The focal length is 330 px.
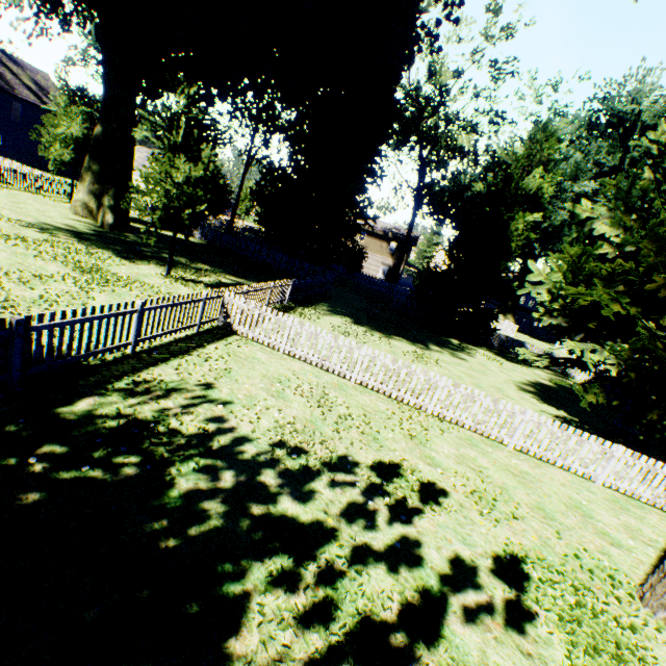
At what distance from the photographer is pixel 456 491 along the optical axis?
697cm

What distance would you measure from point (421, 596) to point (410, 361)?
11.0 meters

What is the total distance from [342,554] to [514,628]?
249 cm

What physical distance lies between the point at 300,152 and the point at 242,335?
2381cm

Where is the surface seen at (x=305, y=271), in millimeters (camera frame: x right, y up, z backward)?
(-2249, 5049, -27156)

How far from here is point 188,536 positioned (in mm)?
4234

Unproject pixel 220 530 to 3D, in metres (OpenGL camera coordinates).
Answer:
(-1.51, -2.64, -4.45)

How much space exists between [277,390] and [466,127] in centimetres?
3911

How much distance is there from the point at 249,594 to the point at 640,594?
677cm

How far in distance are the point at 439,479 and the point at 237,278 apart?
1727 cm

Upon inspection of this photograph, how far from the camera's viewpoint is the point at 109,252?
16562 millimetres

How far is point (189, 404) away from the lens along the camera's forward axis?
6.80 m

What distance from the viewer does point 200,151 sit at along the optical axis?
12.9 meters

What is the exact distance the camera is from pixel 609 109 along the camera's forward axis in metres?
34.9

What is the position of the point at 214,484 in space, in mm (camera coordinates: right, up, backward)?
(-1819, -2332, -5129)

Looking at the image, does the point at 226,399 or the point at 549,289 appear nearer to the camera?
the point at 226,399

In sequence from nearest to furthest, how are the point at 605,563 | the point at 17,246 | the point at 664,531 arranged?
the point at 605,563 → the point at 664,531 → the point at 17,246

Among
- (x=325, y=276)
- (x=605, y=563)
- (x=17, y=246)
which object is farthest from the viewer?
(x=325, y=276)

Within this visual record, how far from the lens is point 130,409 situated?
6082 millimetres

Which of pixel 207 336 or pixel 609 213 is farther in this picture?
pixel 609 213

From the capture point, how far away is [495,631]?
14.4 feet

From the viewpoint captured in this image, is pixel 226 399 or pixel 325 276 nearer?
pixel 226 399

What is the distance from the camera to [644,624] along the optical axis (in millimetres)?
5266
